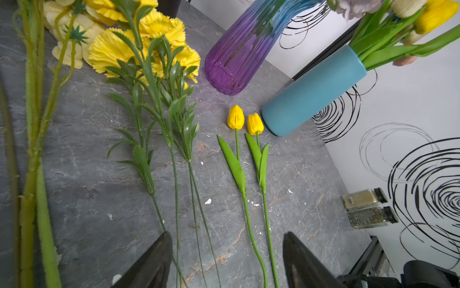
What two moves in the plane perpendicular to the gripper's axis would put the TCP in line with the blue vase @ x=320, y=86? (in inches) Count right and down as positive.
[7.5, -1.6]
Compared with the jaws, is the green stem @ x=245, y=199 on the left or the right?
right
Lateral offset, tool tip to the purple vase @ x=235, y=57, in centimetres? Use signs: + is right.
1.4
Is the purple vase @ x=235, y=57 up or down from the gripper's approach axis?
up
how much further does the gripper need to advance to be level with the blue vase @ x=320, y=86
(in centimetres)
28.9
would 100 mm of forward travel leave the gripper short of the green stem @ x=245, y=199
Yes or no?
Yes.
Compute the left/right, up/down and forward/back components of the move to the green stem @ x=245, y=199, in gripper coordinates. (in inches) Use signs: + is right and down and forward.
[1.1, 4.0, 5.2]
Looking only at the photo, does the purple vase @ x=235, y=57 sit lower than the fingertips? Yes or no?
No.
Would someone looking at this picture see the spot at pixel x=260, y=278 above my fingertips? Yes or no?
No.
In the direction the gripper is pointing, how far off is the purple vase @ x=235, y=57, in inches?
11.3
